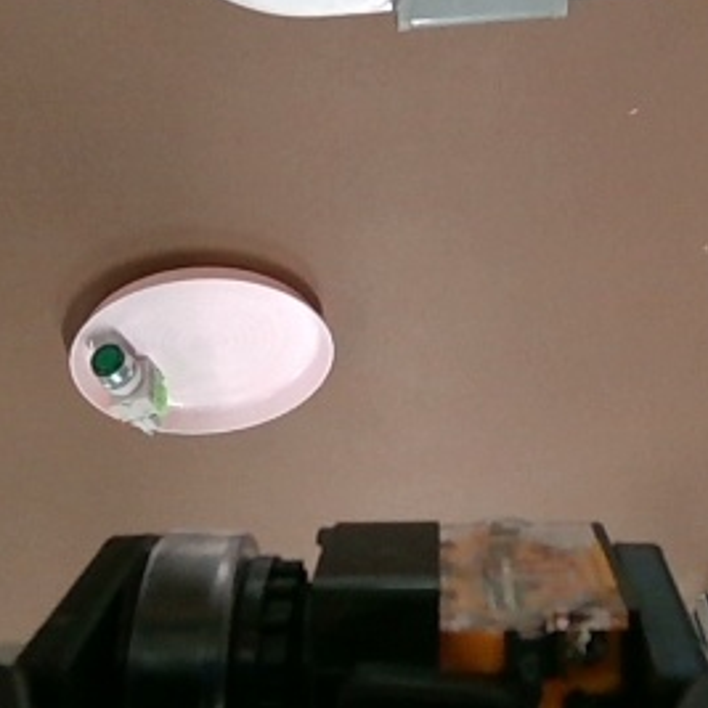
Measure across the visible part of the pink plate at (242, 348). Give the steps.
Actual span ~ 18.2 cm
Opposite edges: (70, 351), (332, 351)
Span in pixels = 332 - 70 = 262 px
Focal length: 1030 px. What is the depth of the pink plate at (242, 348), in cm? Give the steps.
Depth = focal length * actual span / span in pixels = 1030 * 18.2 / 262 = 71.5 cm
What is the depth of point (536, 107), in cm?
63.2
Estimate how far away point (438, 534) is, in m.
0.15
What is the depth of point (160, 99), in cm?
57.6
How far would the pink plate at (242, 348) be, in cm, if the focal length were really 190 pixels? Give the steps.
Depth = focal length * actual span / span in pixels = 190 * 18.2 / 262 = 13.2 cm
